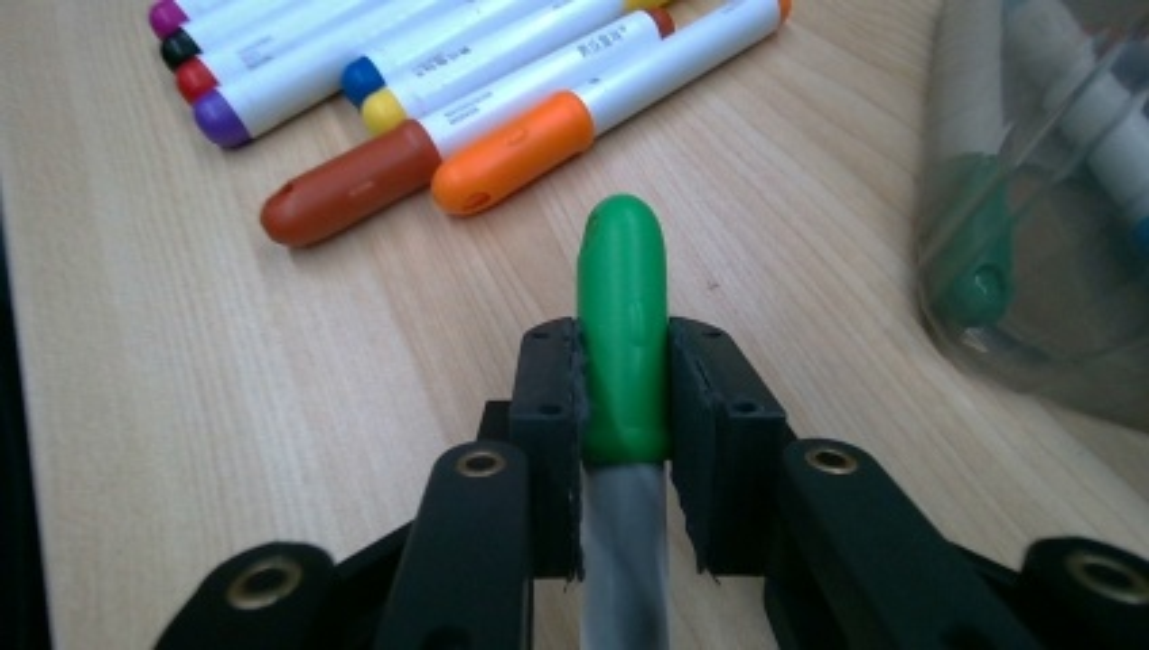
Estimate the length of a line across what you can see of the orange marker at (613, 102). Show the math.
True size ~ 1.4 cm
Edge pixels: (598, 76), (624, 121)
Apparent size = sqrt((624 - 598)**2 + (121 - 76)**2) = 52 px
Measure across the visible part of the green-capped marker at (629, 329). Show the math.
True size ~ 1.4 cm
Edge pixels: (584, 331), (665, 328)
Apparent size = sqrt((665 - 584)**2 + (331 - 328)**2) = 81 px
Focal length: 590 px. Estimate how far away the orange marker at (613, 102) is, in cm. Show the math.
Distance = focal length * true size / apparent size = 590 * 1.4 / 52 = 15.9 cm
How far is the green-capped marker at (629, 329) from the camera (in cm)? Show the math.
Distance = focal length * true size / apparent size = 590 * 1.4 / 81 = 10.2 cm
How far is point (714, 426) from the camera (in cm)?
7.3
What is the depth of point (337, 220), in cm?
14.9
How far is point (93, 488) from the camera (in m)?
0.127
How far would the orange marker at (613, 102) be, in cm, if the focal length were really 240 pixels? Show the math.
Distance = focal length * true size / apparent size = 240 * 1.4 / 52 = 6.5 cm
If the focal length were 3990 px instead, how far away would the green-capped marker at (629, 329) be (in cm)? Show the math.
Distance = focal length * true size / apparent size = 3990 * 1.4 / 81 = 69.0 cm
